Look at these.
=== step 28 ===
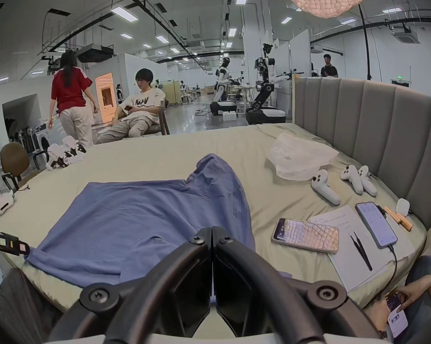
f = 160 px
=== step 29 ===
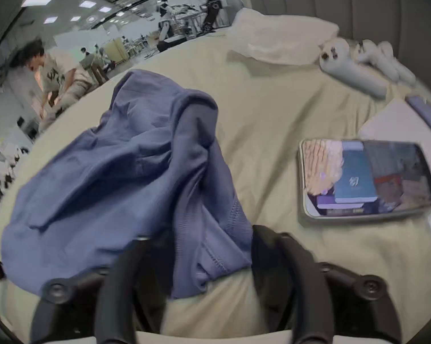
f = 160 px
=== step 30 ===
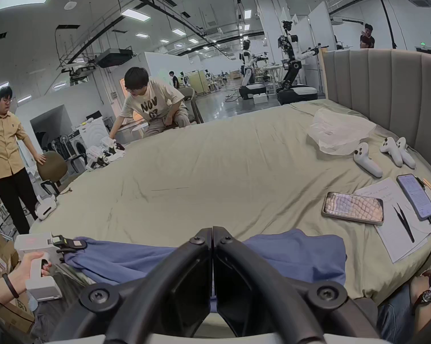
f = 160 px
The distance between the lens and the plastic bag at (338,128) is 45.0 cm.
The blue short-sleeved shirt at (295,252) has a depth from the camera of 23.6 cm.
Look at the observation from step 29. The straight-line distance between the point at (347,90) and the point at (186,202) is 23.8 cm.
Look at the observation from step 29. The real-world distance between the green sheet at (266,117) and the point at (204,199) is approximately 9.9 cm.
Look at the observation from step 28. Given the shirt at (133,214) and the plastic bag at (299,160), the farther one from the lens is the plastic bag.
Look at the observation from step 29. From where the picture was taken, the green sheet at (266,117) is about 14.8 cm away.
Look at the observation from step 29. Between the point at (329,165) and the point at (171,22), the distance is 437.5 cm.
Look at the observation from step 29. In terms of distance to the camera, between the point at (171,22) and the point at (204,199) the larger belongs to the point at (171,22).
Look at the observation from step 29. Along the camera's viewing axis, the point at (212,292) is 8.3 cm out.
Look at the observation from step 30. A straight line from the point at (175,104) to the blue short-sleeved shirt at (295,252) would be 151.8 cm long.
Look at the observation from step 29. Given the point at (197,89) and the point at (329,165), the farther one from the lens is the point at (197,89).
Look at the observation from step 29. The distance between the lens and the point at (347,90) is 15.0 cm.
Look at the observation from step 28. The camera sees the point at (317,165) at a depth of 49.9 cm.
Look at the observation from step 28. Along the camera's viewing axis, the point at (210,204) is 45.0 cm out.
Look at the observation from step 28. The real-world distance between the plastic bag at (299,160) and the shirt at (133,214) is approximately 56.6 cm.
